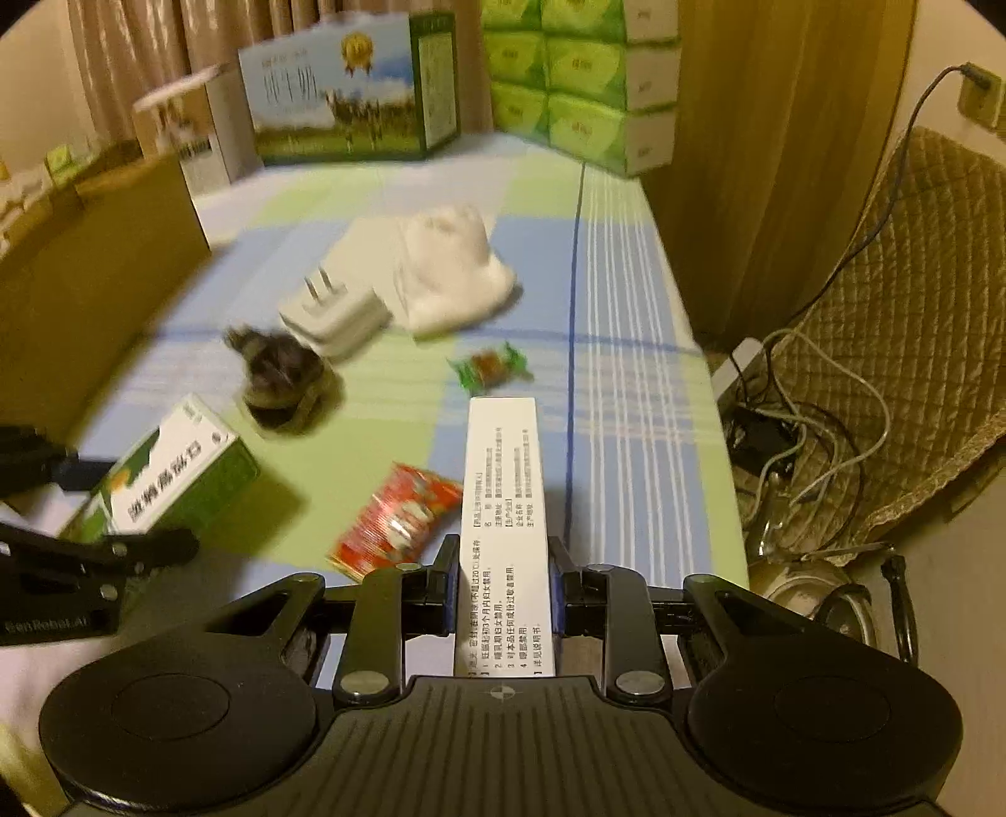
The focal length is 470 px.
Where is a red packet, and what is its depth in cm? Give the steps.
Pixel: (400, 517)
Edges: (368, 503), (424, 546)
Span in pixels = √((424 − 368)² + (546 − 503)²) = 71 px
True span ≈ 3.3 cm
Depth = focal length × true span ÷ span in pixels = 470 × 3.3 ÷ 71 = 21.8 cm
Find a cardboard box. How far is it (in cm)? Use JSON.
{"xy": [368, 86], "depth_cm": 43.6}
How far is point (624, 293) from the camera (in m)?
0.34
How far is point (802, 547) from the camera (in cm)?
54.2
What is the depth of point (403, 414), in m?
0.27
